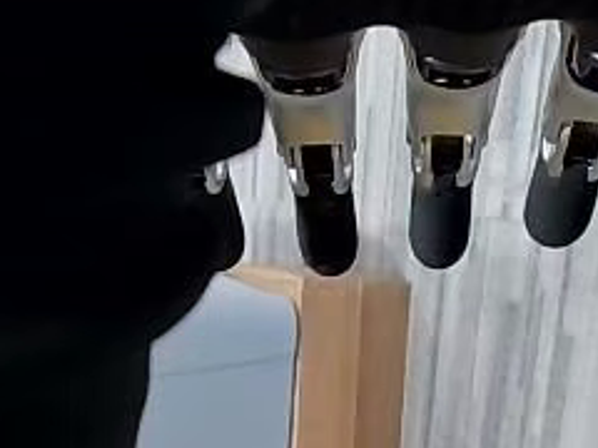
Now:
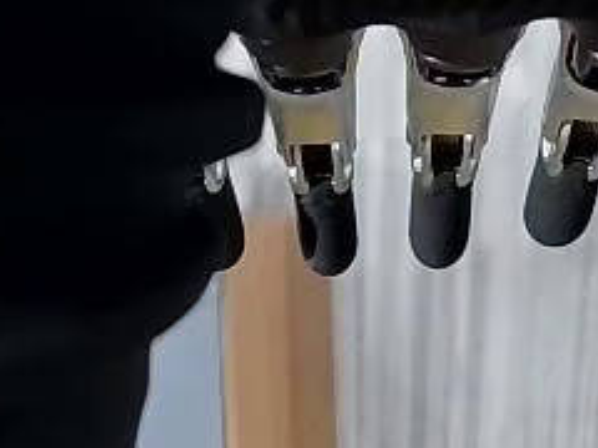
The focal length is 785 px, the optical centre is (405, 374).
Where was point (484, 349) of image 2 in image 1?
[561, 435]
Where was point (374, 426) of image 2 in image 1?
out of view
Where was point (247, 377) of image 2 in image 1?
[313, 433]
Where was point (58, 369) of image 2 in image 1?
on the gripper
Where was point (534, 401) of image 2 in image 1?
out of view
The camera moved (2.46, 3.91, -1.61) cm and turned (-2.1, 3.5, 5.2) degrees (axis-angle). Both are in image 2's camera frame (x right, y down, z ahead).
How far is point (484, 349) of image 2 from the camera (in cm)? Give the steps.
Match in image 1: (561, 435)
Lens distortion: small
With the camera's turn undone = (561, 435) rotated by (2.1, -3.5, -5.2) degrees = (515, 394)
Parallax in y = 394 − 349 = 45 px
Pixels from centre = 394 − 374 = 20 px
Depth = (focal length × move down − pixels from centre × move ahead) / parallax = (785 × 3.91 − 20 × (-1.61)) / 45 = (3069.35 − (-32.2)) / 45 = 3101.55 / 45 = 68.9 cm
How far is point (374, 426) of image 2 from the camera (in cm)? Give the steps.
Match in image 1: out of view, so can't triangulate
Depth by eye ≈ 82.4 cm
